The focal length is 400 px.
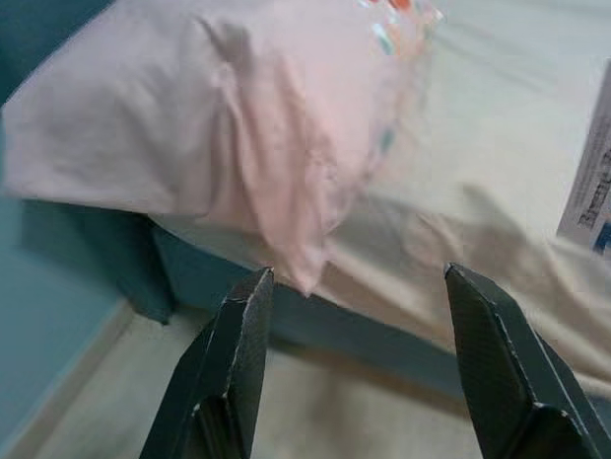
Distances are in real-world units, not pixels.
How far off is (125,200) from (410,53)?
38.0cm

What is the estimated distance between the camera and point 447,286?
10.8 centimetres

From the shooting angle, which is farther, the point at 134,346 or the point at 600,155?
the point at 134,346

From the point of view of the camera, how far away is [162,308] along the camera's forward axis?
77.4 cm

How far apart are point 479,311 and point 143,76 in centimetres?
34.7

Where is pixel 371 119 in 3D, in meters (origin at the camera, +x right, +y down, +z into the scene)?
(0.056, -0.093, 0.335)

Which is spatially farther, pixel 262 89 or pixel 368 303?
pixel 368 303

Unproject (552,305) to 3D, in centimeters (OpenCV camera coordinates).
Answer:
(25.1, 7.7, 39.8)

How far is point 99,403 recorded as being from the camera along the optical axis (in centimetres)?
73.5

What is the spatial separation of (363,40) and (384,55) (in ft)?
0.101

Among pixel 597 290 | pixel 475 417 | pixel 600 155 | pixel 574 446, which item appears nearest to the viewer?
pixel 574 446

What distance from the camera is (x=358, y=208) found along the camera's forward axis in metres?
0.411

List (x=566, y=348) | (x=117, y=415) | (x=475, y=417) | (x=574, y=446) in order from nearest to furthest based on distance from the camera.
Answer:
1. (x=574, y=446)
2. (x=475, y=417)
3. (x=566, y=348)
4. (x=117, y=415)

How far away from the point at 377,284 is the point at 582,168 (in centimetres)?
22.9

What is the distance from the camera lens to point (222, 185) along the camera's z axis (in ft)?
1.231

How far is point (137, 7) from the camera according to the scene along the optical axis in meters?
0.370

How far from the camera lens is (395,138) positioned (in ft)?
1.565

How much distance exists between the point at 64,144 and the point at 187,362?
1.276ft

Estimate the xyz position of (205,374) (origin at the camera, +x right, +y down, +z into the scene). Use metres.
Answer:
(-0.018, 0.026, 0.072)

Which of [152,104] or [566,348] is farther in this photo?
[566,348]

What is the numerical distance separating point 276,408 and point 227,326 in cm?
73.2

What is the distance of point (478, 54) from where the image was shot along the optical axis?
27.19 inches

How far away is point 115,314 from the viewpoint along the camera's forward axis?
778 millimetres
